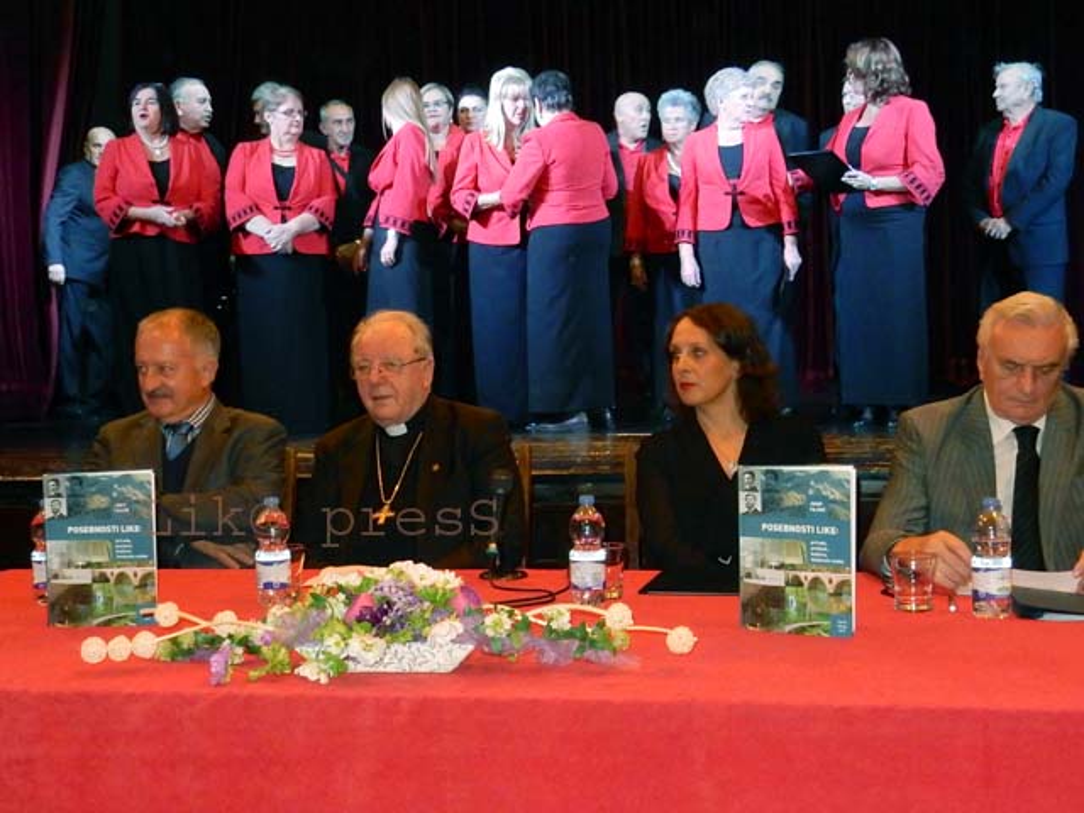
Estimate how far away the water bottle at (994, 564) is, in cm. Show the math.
Edges: (991, 496), (991, 618)
Physical size parallel to the image plane ≈ 20.1 cm
Apparent size = 618 - 496 = 122 px
Focal length ≈ 1130 px
Distance from the camera = focal length × physical size / apparent size = 1130 × 20.1 / 122 = 186.2 cm
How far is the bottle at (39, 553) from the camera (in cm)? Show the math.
Edges: (40, 505), (44, 601)
Physical size parallel to the image plane ≈ 19.5 cm
Apparent size = √((44 - 40)² + (601 - 505)²) = 96 px
Distance from the camera = focal length × physical size / apparent size = 1130 × 19.5 / 96 = 229.5 cm
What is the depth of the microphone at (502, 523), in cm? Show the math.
Edges: (502, 468), (502, 579)
Physical size parallel to the image plane ≈ 24.3 cm
Apparent size = 579 - 468 = 111 px
Distance from the camera = focal length × physical size / apparent size = 1130 × 24.3 / 111 = 247.4 cm
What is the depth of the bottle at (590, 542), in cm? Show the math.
Edges: (589, 492), (586, 604)
Physical size parallel to the image plane ≈ 20.4 cm
Apparent size = √((589 - 586)² + (604 - 492)²) = 112 px
Distance from the camera = focal length × physical size / apparent size = 1130 × 20.4 / 112 = 205.8 cm
